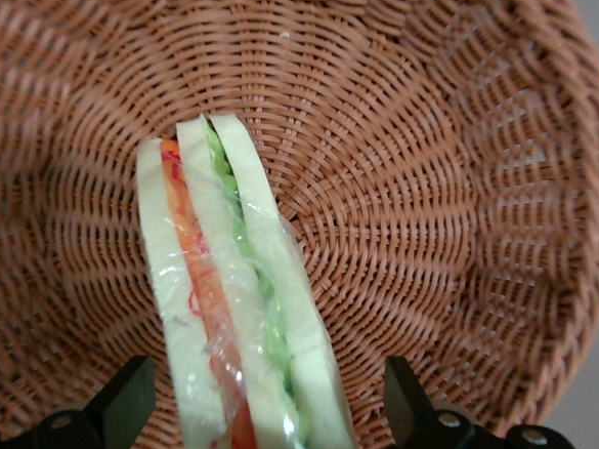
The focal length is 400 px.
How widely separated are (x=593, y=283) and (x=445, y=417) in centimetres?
10.1

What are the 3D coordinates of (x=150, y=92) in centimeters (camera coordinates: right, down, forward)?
(-6.9, -6.1, 18.5)

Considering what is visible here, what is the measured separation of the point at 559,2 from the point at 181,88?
0.505 feet

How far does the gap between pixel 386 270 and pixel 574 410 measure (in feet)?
0.508

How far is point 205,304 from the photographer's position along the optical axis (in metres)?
0.129

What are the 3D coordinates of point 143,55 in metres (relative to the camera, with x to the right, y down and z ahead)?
(-0.071, -0.077, 0.184)

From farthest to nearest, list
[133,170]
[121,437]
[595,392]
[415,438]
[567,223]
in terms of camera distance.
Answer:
[595,392] → [133,170] → [567,223] → [121,437] → [415,438]

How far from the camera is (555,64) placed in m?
0.146

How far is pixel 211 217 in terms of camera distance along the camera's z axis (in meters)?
0.143

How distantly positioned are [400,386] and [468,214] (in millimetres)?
105

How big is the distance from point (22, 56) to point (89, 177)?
56mm

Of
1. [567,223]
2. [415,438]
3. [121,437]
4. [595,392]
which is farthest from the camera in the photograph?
[595,392]

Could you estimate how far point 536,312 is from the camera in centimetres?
17.2

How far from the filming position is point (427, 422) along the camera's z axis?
4.06 inches

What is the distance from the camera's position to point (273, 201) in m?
0.151

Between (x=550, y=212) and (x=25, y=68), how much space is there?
230 millimetres

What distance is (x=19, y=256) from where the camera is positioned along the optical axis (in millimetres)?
194

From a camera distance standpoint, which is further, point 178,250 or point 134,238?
point 134,238

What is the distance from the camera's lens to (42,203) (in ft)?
0.653

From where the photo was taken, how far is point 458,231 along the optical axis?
0.195m

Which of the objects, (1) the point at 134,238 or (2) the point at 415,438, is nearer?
(2) the point at 415,438

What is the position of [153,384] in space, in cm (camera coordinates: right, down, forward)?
(-5.5, 6.1, 14.8)
